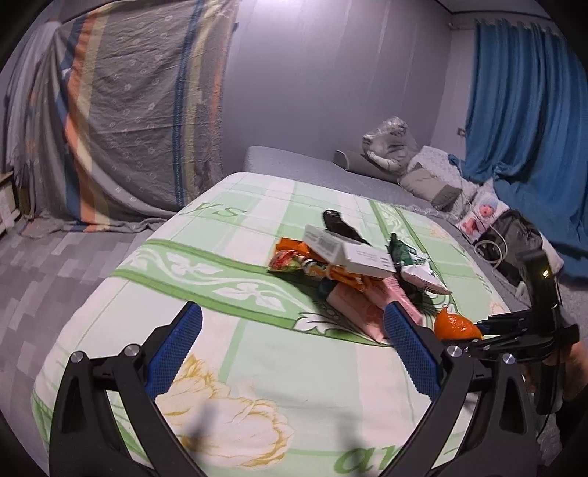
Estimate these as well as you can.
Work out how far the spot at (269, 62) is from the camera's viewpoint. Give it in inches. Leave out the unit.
54.7

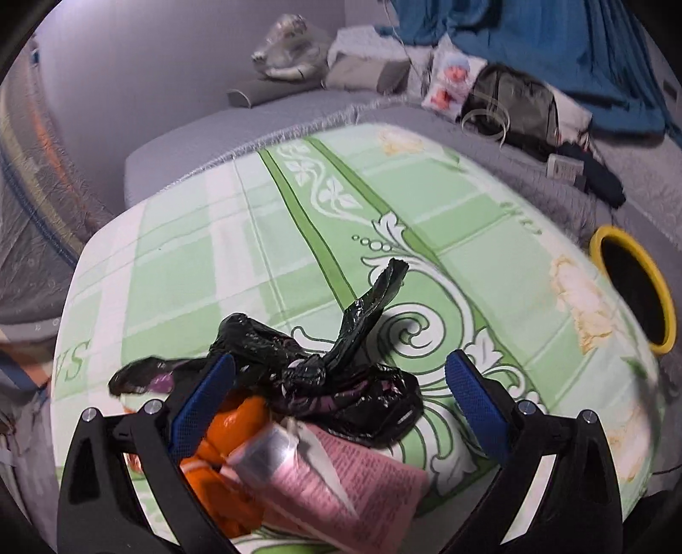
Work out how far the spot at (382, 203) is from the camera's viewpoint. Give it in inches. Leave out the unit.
11.3

